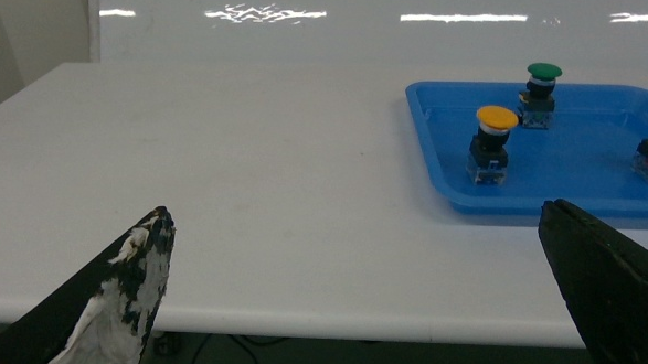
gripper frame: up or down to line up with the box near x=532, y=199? down
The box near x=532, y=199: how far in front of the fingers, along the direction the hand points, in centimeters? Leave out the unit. 23.1
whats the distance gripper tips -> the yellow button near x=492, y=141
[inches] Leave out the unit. 14.6
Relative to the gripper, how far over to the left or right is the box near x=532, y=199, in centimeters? 18.5 to the right
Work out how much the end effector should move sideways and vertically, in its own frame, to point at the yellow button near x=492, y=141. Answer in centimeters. 16.2 to the right, 16.9 down
